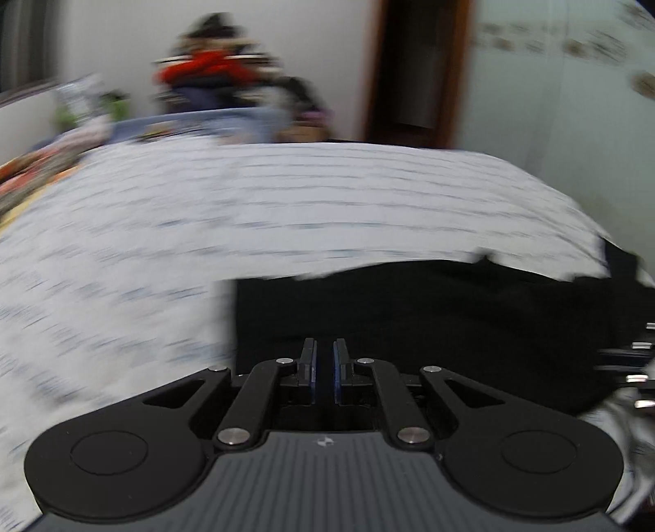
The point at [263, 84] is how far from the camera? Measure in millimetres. Around 2099 mm.
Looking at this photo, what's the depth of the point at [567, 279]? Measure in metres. Its depth is about 0.360 m.
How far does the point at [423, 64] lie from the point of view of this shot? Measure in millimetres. About 3253 mm from the camera.
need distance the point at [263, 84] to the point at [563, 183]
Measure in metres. 2.205 m
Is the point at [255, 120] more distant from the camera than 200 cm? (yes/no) No
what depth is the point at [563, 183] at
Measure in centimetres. 86.8 cm, roughly.
